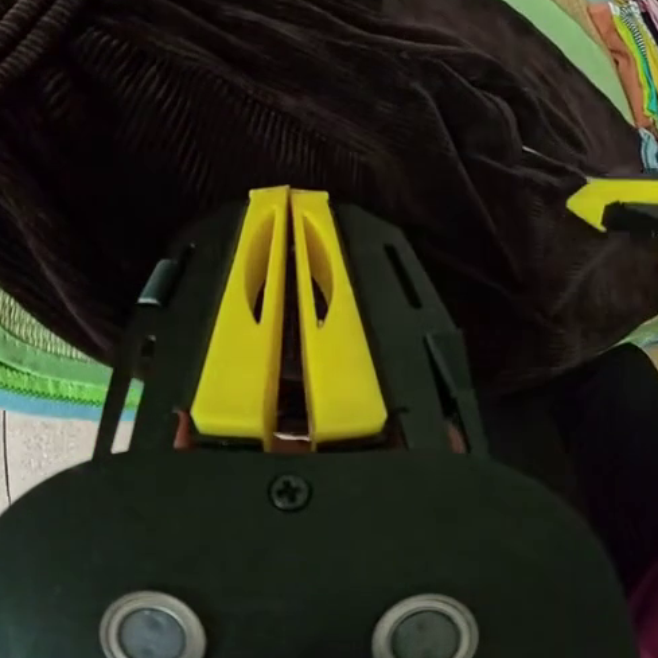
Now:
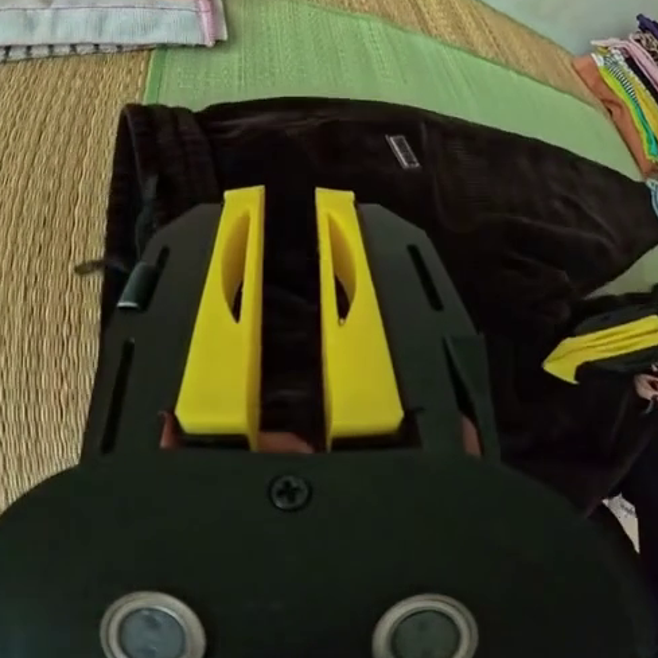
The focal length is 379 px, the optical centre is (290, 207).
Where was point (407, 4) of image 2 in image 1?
out of view
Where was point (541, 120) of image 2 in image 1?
[535, 13]
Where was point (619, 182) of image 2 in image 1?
[609, 109]
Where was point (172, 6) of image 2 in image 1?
out of view
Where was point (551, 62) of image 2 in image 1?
out of view
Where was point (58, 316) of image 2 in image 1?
out of view
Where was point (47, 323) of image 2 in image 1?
out of view
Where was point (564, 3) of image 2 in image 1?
out of view
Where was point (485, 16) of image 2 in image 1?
out of view
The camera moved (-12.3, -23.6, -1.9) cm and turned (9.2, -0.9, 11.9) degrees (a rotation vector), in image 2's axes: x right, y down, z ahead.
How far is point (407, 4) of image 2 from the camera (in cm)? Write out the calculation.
Match in image 1: out of view, so can't triangulate
Depth ≈ 82.0 cm
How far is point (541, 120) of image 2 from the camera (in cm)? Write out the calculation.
Match in image 1: (535, 13)
Lens distortion: too large to triangulate
Depth ≈ 79.9 cm
